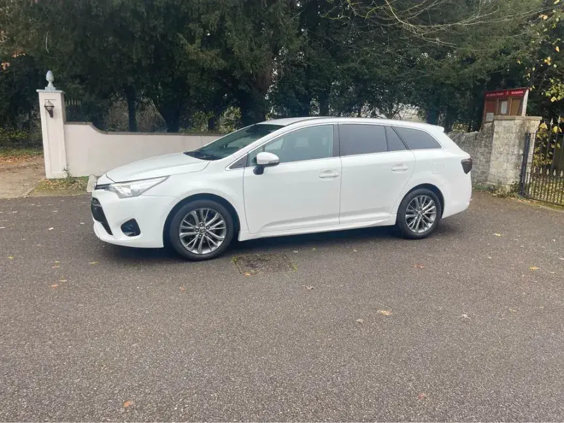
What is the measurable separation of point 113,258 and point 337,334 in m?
3.02

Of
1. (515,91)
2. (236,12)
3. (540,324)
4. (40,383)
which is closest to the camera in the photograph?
(40,383)

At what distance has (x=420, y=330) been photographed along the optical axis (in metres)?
3.94

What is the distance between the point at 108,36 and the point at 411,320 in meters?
8.63

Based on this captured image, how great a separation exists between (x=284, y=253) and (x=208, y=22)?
221 inches

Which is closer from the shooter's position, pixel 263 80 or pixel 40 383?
pixel 40 383

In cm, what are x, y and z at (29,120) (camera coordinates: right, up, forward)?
(-1045, 377, 1955)

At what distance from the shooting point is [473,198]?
32.5ft

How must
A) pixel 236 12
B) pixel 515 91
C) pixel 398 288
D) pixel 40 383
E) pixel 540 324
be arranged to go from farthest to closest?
pixel 515 91 → pixel 236 12 → pixel 398 288 → pixel 540 324 → pixel 40 383

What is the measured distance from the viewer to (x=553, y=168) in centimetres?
1154

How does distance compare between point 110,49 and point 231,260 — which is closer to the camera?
point 231,260

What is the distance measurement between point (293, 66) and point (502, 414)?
11.4 m

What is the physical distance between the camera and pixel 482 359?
3.51 m

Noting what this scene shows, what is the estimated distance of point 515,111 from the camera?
11461 mm

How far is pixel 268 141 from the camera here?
5.77m

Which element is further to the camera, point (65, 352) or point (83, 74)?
point (83, 74)

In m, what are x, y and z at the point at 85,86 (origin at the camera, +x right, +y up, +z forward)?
(-5.42, 3.46, 13.09)

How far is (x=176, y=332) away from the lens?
380cm

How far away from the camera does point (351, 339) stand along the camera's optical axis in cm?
376

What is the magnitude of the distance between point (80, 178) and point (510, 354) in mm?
10042

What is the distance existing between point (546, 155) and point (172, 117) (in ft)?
35.6

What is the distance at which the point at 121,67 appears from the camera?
1103 cm

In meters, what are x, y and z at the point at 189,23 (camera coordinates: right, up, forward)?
(-1.85, 3.76, 9.48)
